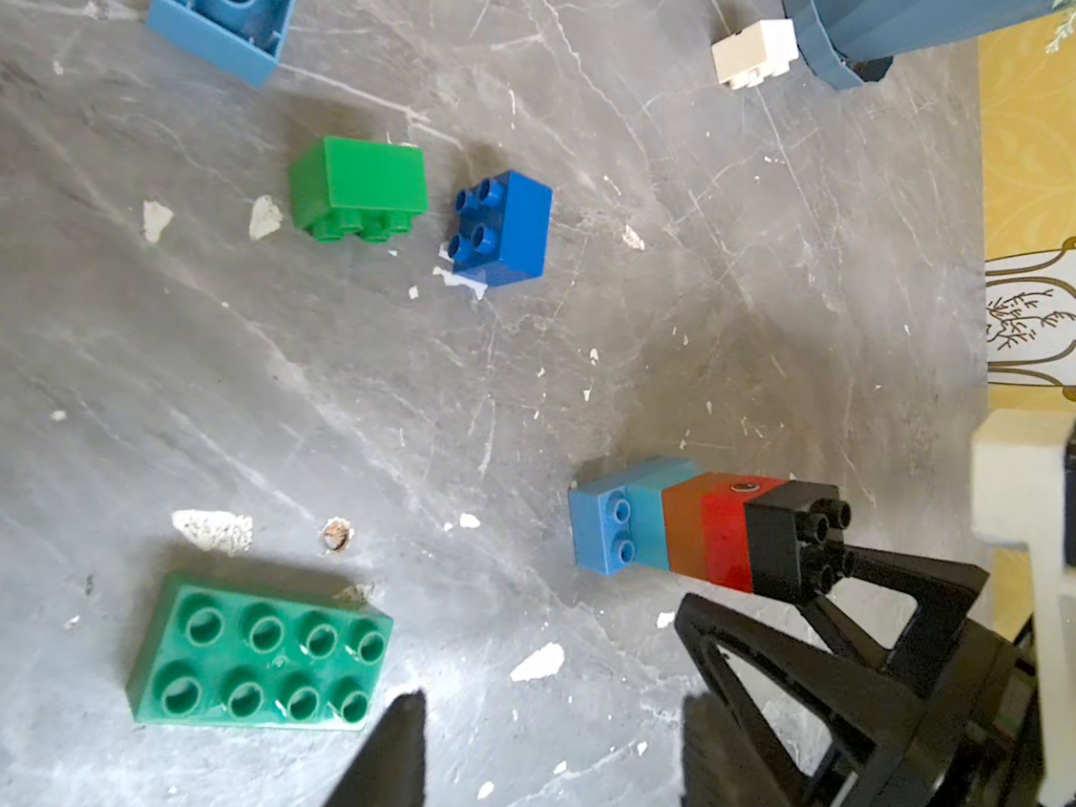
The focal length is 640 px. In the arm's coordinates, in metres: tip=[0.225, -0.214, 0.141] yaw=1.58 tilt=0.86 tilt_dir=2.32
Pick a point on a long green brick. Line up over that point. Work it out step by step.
Long green brick: at (260, 657)
Where the gripper would land: (265, 568)
Error right in the picture ≈ -0.006 m
Error up in the picture ≈ -0.018 m
Picture right, in the arm's axes = (cos(yaw), sin(yaw)) = (cos(1.58), sin(1.58)) = (-0.009, 1.000)
Picture up, in the arm's axes = (-sin(yaw), cos(yaw)) = (-1.000, -0.009)
Move = error right × picture right + error up × picture up = -0.006 × (-0.009, 1.000) + (-0.018) × (-1.000, -0.009) = (0.018, -0.006) m
Target = tip + move = (0.225, -0.214) + (0.018, -0.006) = (0.243, -0.220) m
Distance to move = √(0.018² + (-0.006)²) = 0.019 m
Already lined up (within 0.02 m)? 0.019 < 0.02, so yes
